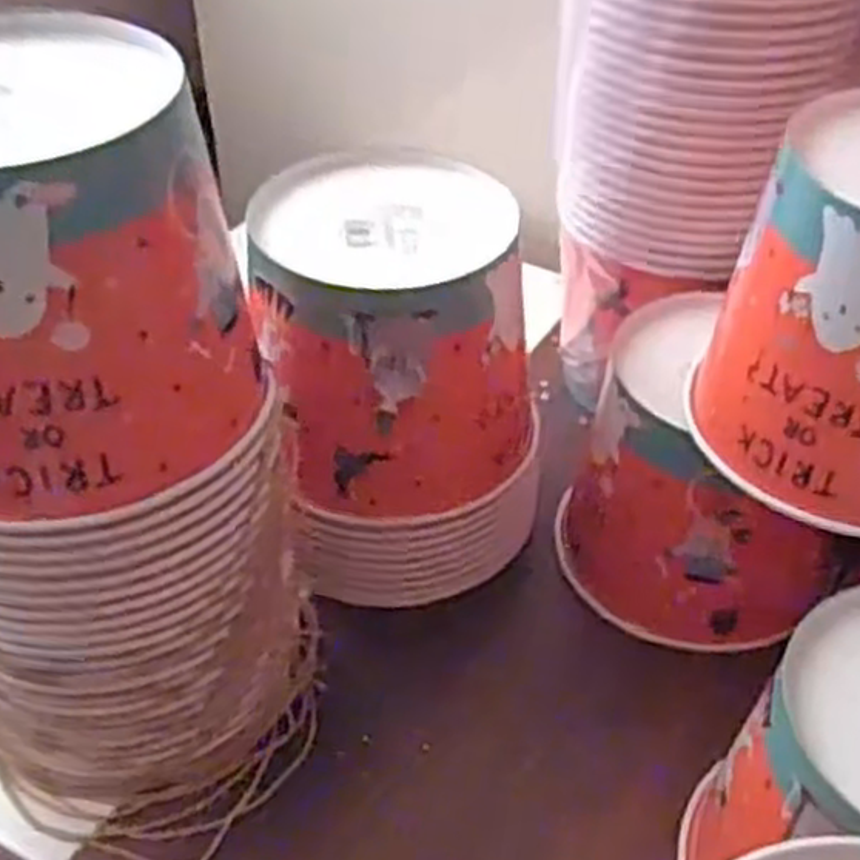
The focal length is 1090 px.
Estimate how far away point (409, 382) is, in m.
0.501
